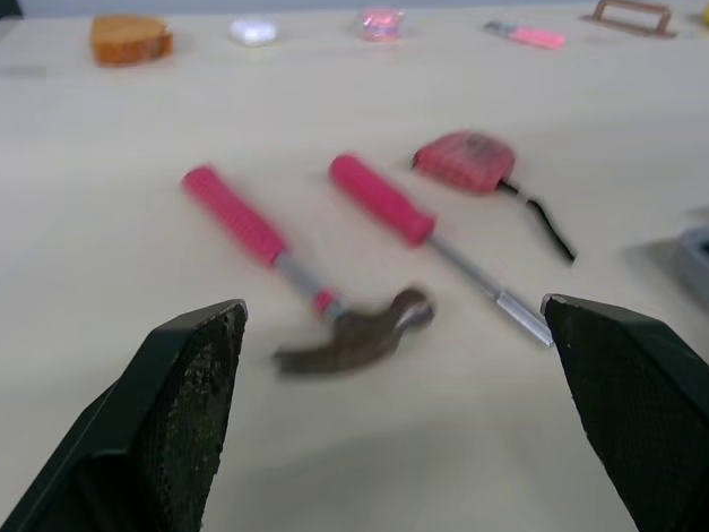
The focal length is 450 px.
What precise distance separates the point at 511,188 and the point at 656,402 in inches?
9.20

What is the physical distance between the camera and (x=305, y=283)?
0.21 m

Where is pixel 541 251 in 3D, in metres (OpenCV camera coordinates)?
(0.105, -0.008, 0.248)

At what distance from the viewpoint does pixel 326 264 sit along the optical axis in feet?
0.75

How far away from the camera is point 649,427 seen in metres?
0.07

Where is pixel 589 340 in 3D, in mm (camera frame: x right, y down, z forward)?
(45, 14, 84)

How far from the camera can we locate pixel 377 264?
9.18 inches

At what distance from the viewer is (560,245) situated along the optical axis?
24.2 centimetres

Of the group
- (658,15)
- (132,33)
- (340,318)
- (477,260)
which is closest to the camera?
(340,318)

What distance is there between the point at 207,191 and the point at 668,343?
8.89 inches

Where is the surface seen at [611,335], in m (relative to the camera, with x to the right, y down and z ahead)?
(0.045, 0.012, 0.077)

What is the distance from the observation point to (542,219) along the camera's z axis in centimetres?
25.9

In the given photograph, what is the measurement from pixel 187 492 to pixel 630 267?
0.811 feet

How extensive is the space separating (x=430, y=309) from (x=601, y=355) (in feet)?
0.36

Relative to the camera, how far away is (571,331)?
92mm

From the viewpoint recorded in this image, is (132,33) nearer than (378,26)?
Yes

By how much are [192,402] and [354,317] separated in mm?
120

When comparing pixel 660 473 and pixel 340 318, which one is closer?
pixel 660 473

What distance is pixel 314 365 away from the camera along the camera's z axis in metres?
0.18

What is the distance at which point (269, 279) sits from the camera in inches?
8.65

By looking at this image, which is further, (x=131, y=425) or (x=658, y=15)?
(x=658, y=15)

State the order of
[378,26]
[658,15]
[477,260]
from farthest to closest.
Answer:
1. [658,15]
2. [378,26]
3. [477,260]
